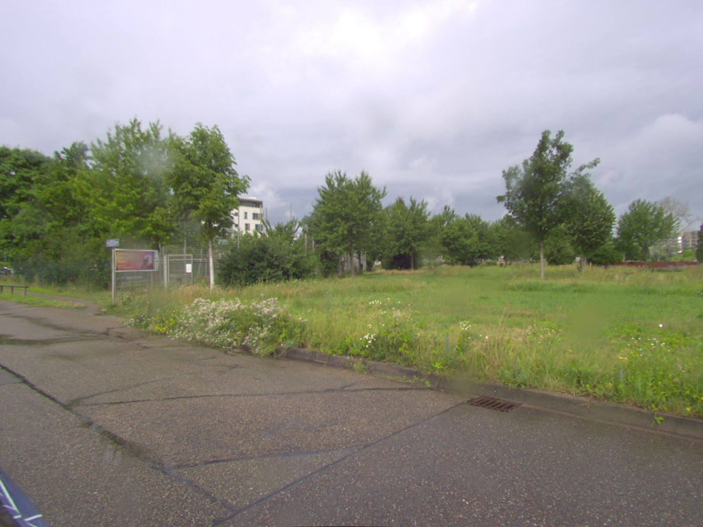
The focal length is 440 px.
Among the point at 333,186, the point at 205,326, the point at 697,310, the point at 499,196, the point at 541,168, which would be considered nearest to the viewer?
the point at 205,326

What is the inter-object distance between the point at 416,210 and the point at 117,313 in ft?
140

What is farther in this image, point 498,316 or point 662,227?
point 662,227

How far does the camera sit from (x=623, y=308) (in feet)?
39.9

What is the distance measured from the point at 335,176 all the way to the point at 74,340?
2921 centimetres

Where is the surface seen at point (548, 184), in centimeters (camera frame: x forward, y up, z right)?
(2597, 453, 1163)

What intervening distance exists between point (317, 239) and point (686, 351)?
31.7m

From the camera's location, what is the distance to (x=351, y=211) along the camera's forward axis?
3538 cm

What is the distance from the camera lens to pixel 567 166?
91.8 ft

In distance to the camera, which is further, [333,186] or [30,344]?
[333,186]

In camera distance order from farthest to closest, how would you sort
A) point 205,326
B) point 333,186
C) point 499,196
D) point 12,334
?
point 333,186, point 499,196, point 12,334, point 205,326

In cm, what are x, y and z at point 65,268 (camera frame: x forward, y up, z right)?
(2517, -28, -1657)

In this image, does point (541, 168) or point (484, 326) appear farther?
point (541, 168)

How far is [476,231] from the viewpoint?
75579mm

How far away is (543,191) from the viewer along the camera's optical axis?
2658cm

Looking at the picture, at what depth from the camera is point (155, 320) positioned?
35.3 ft

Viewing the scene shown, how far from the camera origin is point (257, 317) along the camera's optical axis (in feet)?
27.2

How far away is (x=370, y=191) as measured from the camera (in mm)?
36117

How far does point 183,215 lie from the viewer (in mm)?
17210

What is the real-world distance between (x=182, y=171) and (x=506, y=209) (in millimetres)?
20742

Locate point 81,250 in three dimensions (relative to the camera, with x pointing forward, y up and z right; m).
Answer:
(24.92, 0.72, -15.52)

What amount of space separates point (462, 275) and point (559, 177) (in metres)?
12.3

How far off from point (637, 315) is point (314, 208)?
119 feet
